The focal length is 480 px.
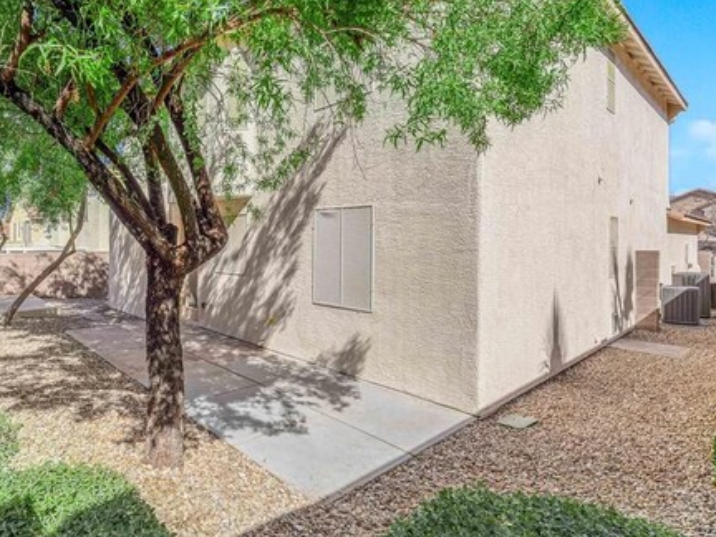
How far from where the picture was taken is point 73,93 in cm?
403

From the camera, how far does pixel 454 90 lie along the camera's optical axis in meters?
3.81

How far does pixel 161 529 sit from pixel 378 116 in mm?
6645

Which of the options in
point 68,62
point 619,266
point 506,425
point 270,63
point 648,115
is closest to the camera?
point 68,62

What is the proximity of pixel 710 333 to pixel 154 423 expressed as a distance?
41.0ft

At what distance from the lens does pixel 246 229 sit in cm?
1056

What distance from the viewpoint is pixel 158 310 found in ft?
16.5

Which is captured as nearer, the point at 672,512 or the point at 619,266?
the point at 672,512

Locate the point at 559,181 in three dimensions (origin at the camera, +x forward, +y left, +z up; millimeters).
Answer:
(8831, -3542, 1578)

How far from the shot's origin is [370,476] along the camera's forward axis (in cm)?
508

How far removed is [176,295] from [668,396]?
7.22 meters

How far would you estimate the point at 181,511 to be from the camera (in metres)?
4.20

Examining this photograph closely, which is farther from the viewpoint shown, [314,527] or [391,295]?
[391,295]

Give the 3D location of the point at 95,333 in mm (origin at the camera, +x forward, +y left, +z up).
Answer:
(11138, 6441, -1595)

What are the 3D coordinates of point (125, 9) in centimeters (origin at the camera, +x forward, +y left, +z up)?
(278, 148, 164)

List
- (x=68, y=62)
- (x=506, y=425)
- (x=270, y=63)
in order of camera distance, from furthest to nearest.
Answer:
1. (x=506, y=425)
2. (x=270, y=63)
3. (x=68, y=62)

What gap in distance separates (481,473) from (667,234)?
48.9 ft

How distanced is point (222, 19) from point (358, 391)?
19.4ft

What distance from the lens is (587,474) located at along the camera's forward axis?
209 inches

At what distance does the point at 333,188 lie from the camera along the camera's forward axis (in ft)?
28.4

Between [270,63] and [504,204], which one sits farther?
[504,204]

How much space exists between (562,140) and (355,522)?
7.49 metres

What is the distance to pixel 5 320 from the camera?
11446 mm
